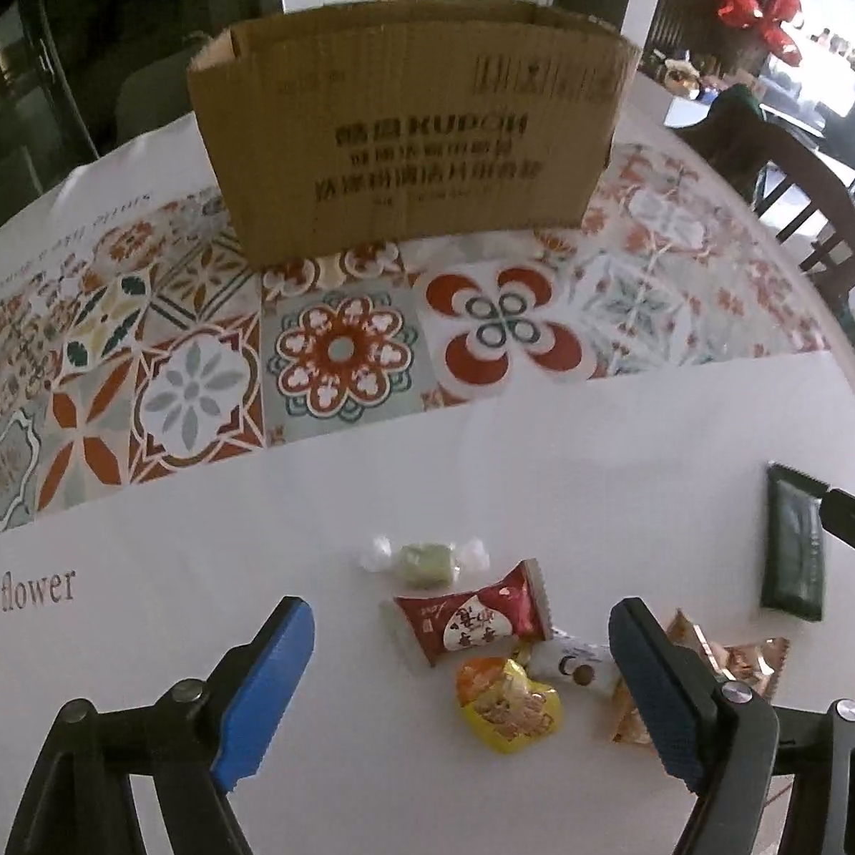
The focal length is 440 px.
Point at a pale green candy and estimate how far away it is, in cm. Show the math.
Position in the image: (424, 563)
Edges: (396, 565), (456, 565)
Size in pixels = 456 - 396 = 60 px
True size ≈ 2.4 cm
Depth = focal length * true size / size in pixels = 440 * 2.4 / 60 = 17.6 cm
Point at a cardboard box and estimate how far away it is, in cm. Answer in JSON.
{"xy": [353, 124], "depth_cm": 15.6}
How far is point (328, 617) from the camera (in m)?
0.176
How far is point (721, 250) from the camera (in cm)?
27.8
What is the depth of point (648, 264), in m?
0.259
